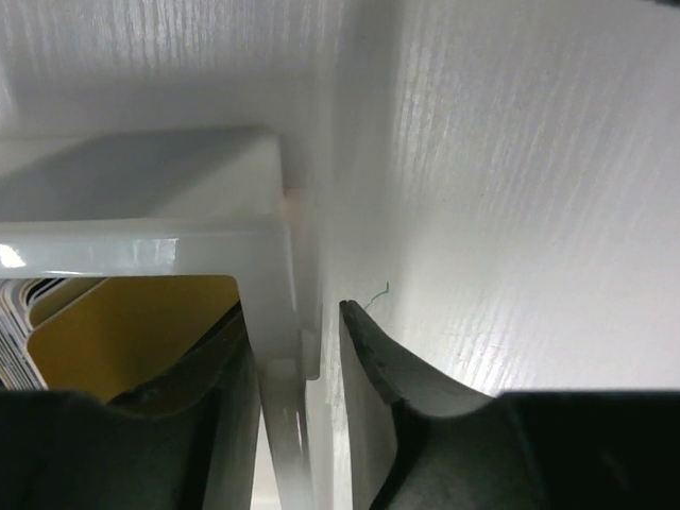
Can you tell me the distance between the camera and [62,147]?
0.137m

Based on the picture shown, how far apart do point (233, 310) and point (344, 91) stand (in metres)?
0.074

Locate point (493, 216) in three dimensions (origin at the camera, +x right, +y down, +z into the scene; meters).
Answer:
(0.054, -0.014, 0.167)

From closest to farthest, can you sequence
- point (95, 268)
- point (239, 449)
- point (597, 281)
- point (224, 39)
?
point (95, 268)
point (239, 449)
point (224, 39)
point (597, 281)

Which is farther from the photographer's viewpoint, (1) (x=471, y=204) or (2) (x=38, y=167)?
(1) (x=471, y=204)

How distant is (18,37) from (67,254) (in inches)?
3.62

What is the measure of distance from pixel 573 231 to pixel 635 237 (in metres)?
0.023

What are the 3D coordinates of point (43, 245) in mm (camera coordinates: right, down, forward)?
(-54, -2, 80)

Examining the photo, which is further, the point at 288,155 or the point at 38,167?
the point at 288,155

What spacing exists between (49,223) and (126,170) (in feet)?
0.125

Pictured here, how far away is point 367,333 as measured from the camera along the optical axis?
115mm

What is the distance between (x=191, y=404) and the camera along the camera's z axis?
0.068 meters

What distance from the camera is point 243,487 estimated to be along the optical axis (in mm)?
117

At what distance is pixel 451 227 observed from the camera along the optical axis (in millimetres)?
169

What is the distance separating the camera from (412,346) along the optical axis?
0.204m

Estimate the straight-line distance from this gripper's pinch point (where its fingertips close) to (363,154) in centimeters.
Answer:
5.4

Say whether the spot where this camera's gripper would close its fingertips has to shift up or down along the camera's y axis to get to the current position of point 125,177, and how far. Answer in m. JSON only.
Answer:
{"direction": "up", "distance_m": 0.037}

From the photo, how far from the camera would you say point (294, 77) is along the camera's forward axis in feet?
0.451

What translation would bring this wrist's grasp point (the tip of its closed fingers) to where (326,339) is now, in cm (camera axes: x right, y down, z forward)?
(0.7, 2.0, 5.2)

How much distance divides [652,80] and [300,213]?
115mm

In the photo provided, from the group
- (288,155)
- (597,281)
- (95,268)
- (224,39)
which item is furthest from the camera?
(597,281)

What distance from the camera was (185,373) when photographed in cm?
8.5

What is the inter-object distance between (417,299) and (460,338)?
3.0 centimetres

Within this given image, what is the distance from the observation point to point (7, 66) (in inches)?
5.21

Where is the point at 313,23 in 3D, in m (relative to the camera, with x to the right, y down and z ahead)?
(-0.008, -0.065, 0.129)

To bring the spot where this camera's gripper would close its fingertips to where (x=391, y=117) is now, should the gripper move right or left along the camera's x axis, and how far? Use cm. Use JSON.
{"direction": "right", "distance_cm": 2.9}
